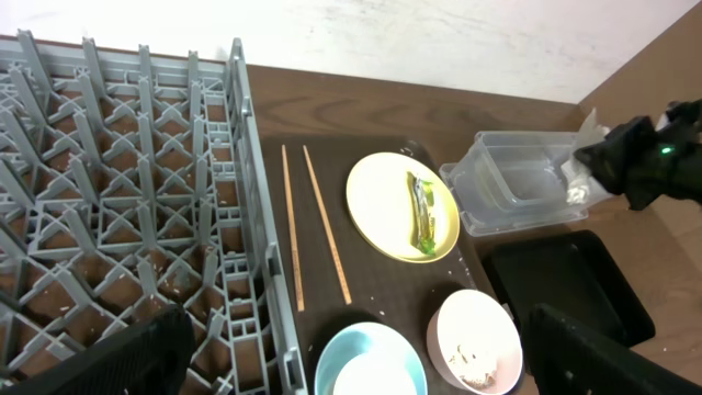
Prompt: Which is farther away in this picture, the dish rack or the yellow plate?
Response: the yellow plate

Prompt: will need to grip the yellow plate, how wide is it
Response: ~184mm

Prompt: What is the distance between the camera and the white bowl at <472, 318>?
Response: ~460mm

